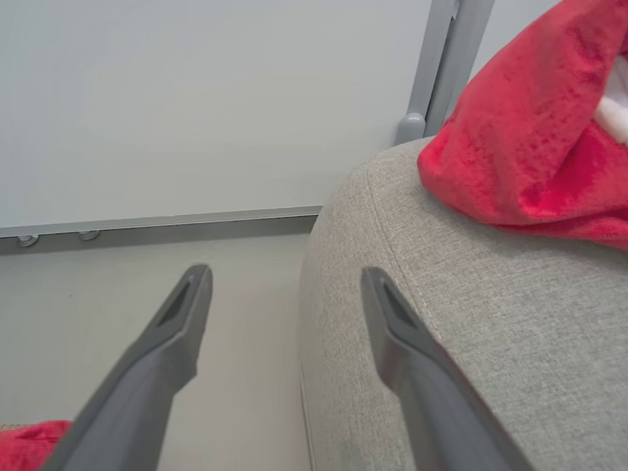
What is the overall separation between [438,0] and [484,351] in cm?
46.4

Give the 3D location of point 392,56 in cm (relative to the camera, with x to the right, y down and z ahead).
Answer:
(10.1, -23.5, 51.0)

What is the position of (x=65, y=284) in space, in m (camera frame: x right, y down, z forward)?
(-0.421, 0.083, 0.588)

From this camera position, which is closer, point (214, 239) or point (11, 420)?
point (11, 420)

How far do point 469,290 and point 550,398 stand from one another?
2.23 inches

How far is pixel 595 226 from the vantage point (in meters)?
0.17

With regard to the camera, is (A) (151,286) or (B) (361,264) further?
(A) (151,286)

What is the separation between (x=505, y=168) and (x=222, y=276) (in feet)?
1.68

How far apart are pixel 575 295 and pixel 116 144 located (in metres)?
0.55

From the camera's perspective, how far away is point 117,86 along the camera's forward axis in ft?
1.52

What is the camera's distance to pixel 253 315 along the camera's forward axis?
57.0 centimetres

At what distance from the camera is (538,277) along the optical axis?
184 millimetres

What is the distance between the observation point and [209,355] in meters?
0.51

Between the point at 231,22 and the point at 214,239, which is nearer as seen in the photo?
the point at 231,22

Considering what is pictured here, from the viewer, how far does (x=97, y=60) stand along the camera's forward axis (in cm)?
43.9

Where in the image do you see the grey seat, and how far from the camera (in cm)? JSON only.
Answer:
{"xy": [509, 339], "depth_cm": 16.8}

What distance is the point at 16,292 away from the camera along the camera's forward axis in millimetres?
569

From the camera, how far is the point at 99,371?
482mm
